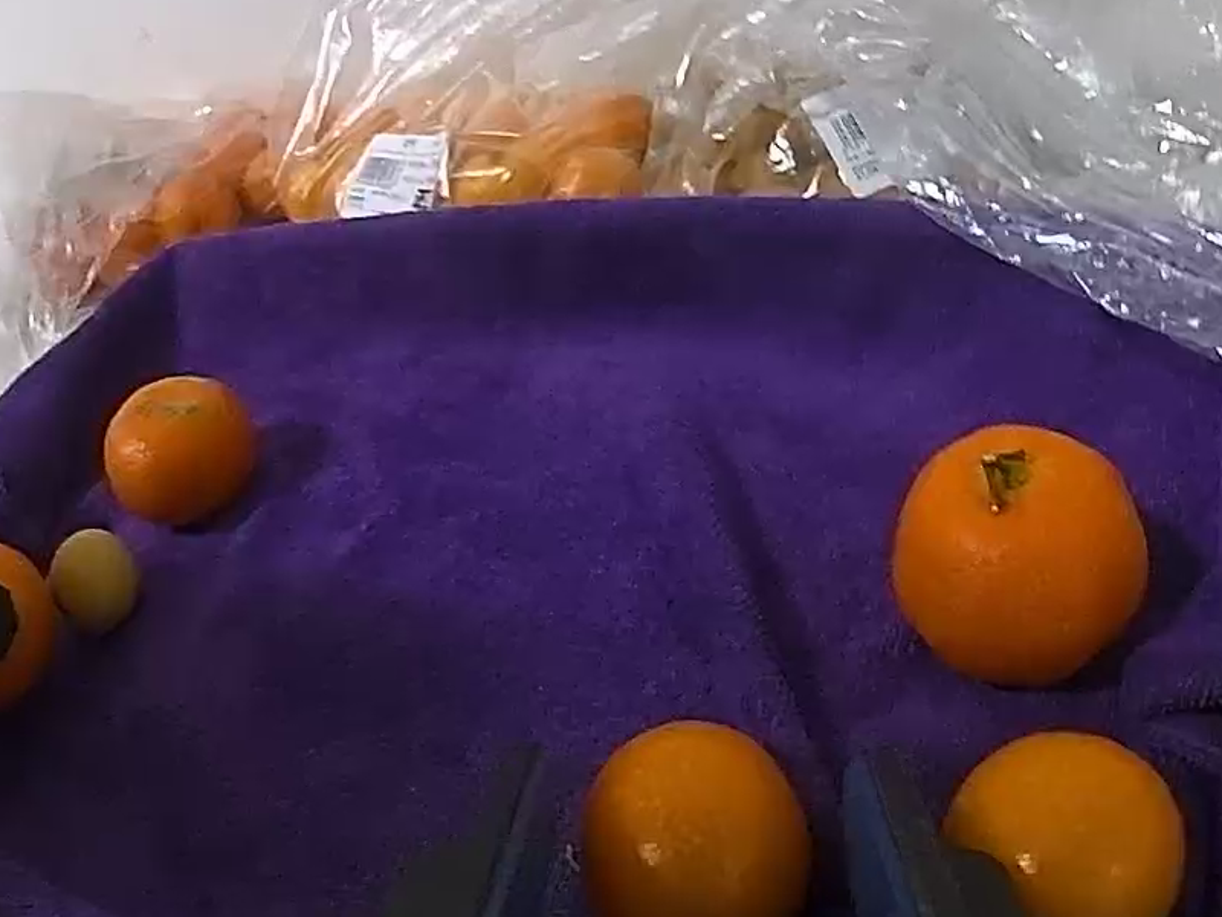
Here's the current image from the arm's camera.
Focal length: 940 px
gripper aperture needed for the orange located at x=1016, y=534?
4.1 centimeters wide.

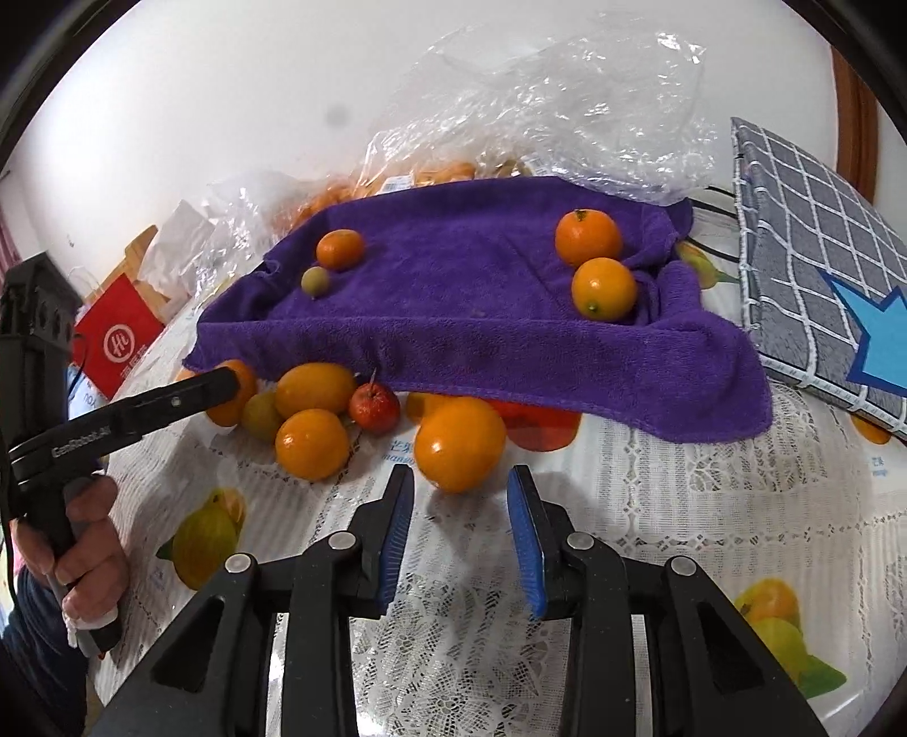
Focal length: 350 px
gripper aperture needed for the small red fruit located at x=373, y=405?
2.4 centimeters wide.

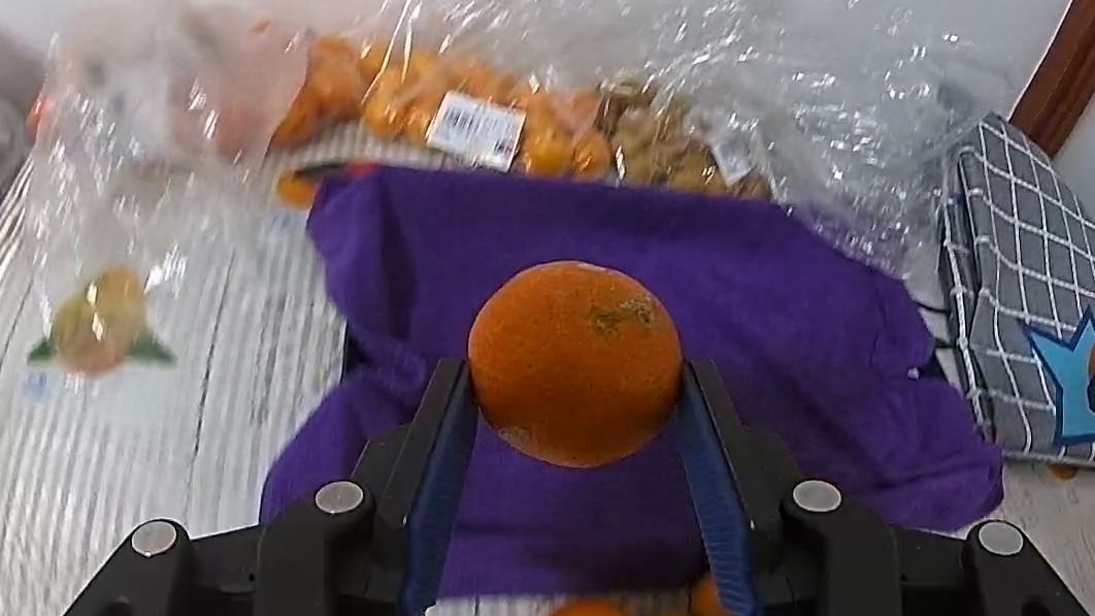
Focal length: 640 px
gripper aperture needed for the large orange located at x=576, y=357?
3.8 centimeters wide.

